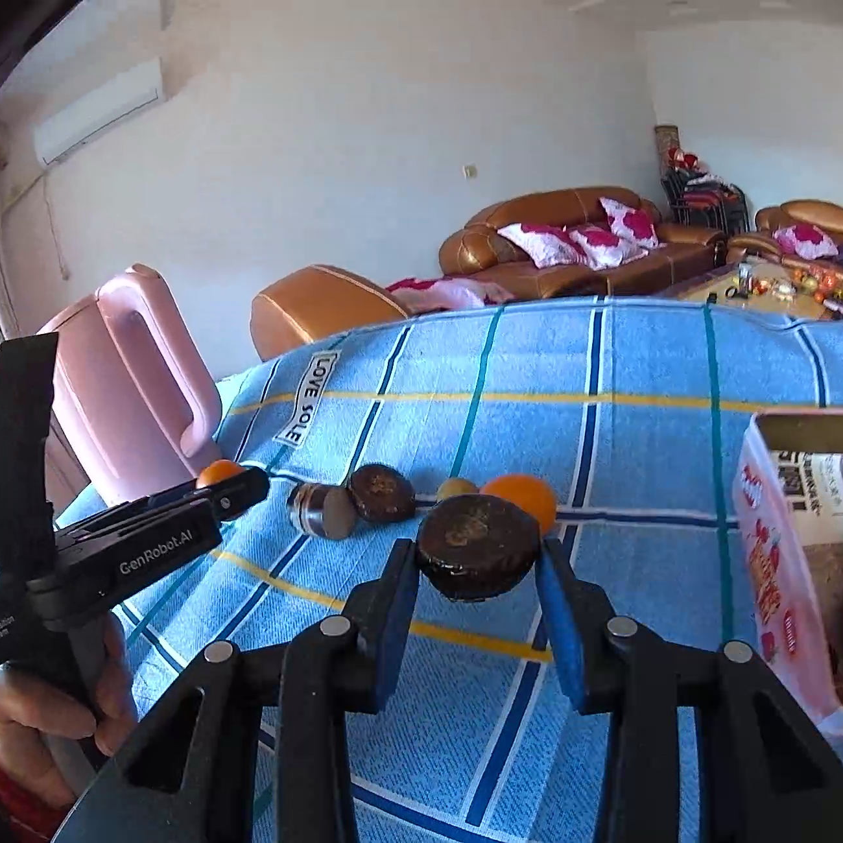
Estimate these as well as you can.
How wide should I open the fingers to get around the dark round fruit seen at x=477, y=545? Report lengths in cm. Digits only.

4

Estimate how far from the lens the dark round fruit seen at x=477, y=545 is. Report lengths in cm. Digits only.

11

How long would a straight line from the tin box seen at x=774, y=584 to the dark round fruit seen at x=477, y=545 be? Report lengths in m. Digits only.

0.12

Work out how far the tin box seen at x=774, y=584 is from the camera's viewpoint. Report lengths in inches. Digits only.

4

